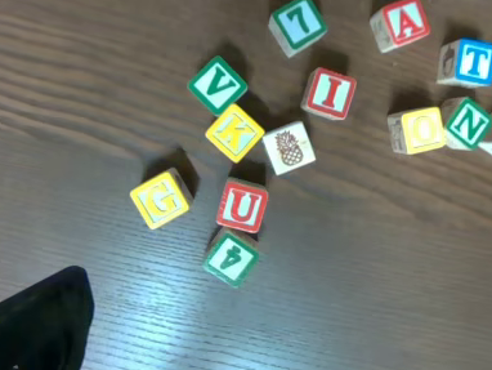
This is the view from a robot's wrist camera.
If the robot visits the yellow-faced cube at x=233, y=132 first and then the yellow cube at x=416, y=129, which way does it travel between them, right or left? right
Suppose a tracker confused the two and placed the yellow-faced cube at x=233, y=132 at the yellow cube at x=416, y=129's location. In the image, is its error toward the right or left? right
